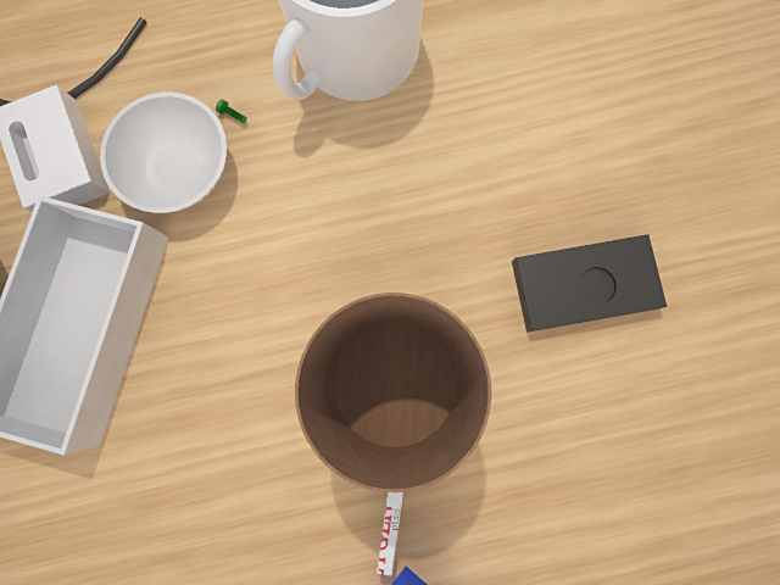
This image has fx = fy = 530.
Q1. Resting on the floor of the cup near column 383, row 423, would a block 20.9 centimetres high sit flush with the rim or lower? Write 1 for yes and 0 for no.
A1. 0

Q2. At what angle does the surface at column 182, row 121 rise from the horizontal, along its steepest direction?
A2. 51°.

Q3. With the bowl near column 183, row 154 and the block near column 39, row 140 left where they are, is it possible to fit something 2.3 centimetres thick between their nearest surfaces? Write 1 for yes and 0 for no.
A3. 0

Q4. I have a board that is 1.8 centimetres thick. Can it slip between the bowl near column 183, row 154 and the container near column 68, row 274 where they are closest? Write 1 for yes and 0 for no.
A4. 0

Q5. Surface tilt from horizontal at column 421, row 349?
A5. 0°.

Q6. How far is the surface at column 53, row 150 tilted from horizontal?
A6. 0°.

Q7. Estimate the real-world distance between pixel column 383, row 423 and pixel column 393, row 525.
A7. 5.8 centimetres.

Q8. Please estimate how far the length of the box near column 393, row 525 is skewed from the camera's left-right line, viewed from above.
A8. 82°.

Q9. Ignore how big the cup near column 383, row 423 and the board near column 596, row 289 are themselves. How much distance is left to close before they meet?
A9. 4.9 centimetres.

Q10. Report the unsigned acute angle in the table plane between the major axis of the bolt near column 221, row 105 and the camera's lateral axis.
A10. 31°.

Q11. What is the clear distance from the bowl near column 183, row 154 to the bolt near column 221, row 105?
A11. 1.3 centimetres.

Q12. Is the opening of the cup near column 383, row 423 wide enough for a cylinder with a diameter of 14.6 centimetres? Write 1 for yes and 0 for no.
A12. 0

